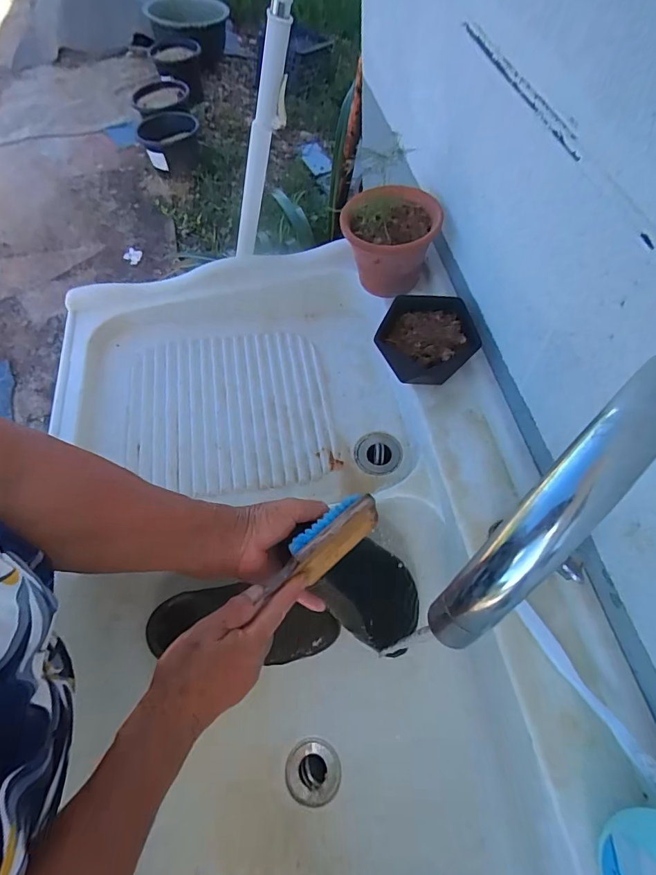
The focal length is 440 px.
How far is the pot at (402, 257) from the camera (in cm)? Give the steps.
Edge pixels: (389, 185), (389, 298)
Real size ~ 15.8 cm
Size in pixels = 298 - 185 = 113 px
Distance from the camera = focal length * real size / size in pixels = 440 * 15.8 / 113 = 61.5 cm
